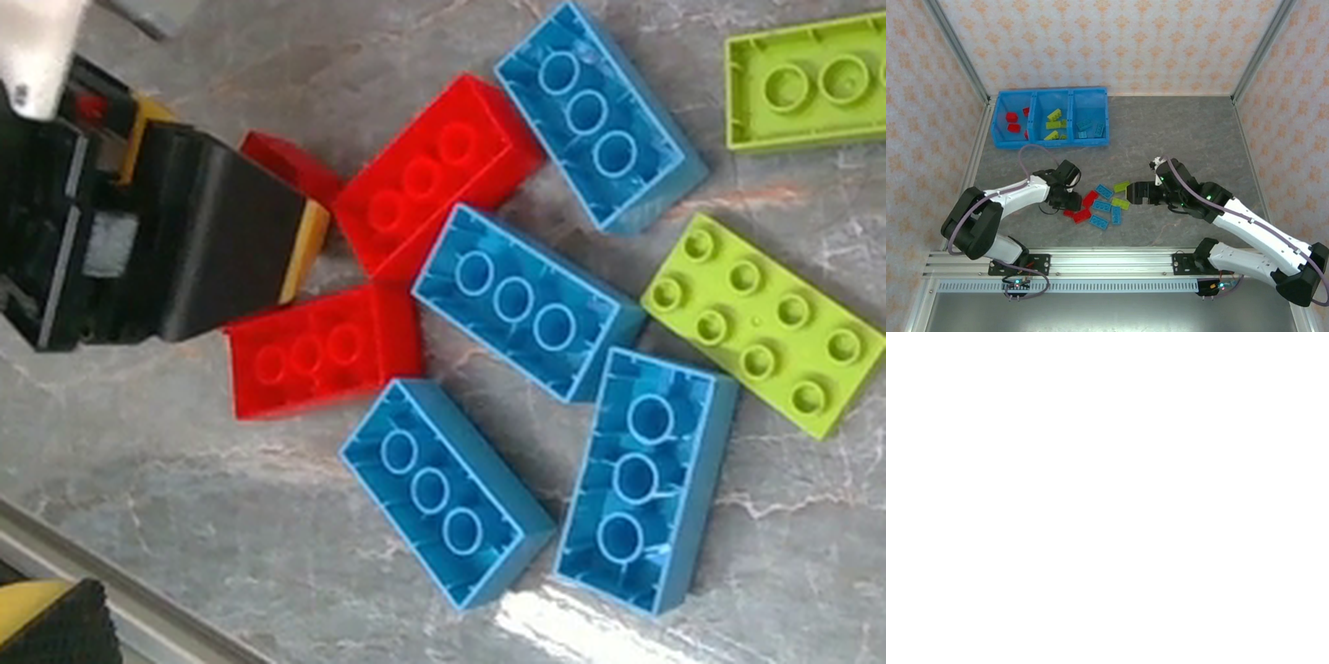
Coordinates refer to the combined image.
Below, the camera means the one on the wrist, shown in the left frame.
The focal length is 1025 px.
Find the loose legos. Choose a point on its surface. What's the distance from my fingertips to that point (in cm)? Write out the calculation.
Where the fingertips would meet: at (602, 629), depth ~ 9.3 cm
Loose legos: at (539, 307), depth ~ 29.1 cm
Ahead = object depth - fingertip depth = 29.1 - 9.3 = 19.8 cm
Right of the fingertips ~ -1.7 cm
Down from the fingertips ~ -1.8 cm
Distance = sqrt(ahead**2 + right**2 + down**2) = sqrt(19.8**2 + (-1.7)**2 + (-1.8)**2) = 20.0 cm
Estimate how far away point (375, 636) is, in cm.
32.6
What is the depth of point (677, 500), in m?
0.26
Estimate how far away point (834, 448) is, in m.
0.27
